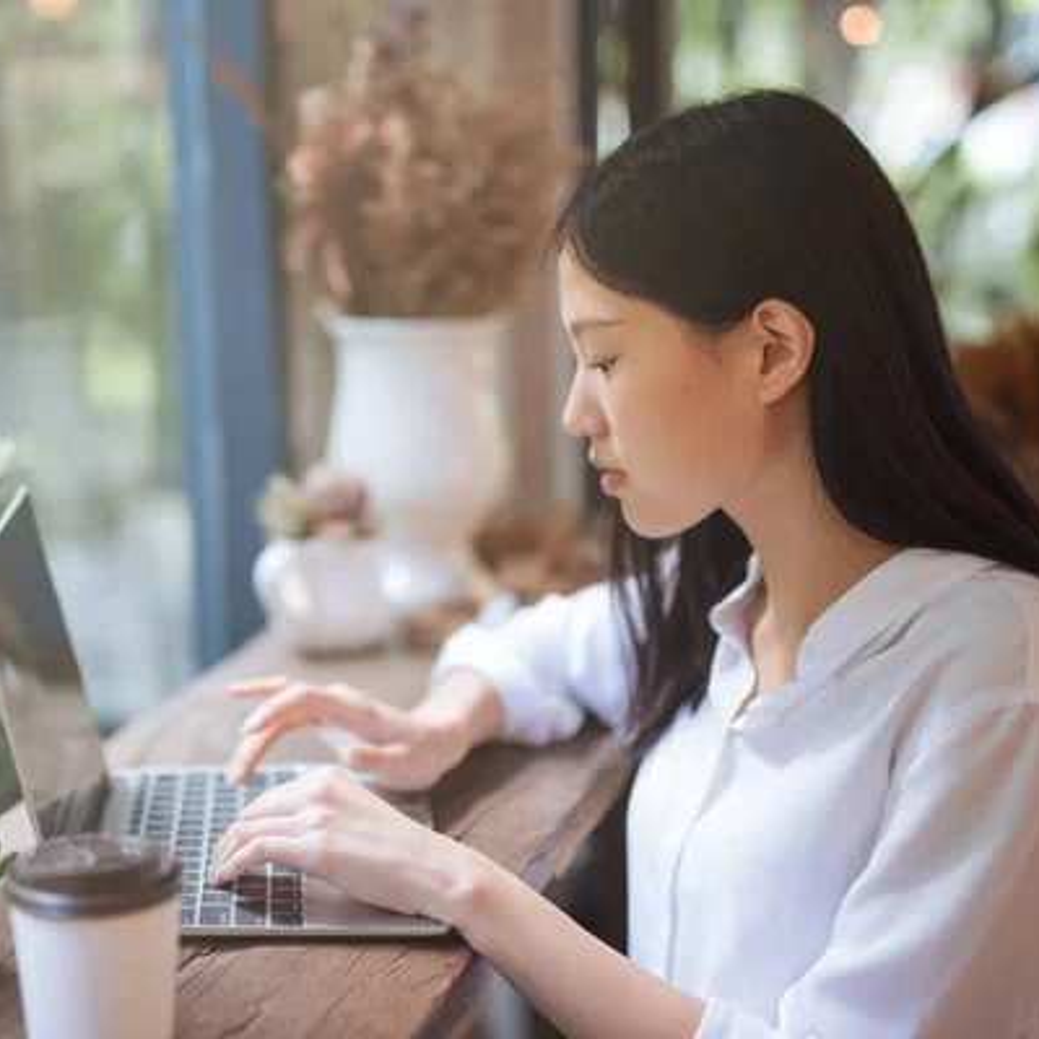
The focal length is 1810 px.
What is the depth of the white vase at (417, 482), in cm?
225.4
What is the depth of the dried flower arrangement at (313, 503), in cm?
208.2
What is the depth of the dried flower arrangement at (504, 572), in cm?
229.3
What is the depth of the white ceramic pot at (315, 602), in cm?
208.6
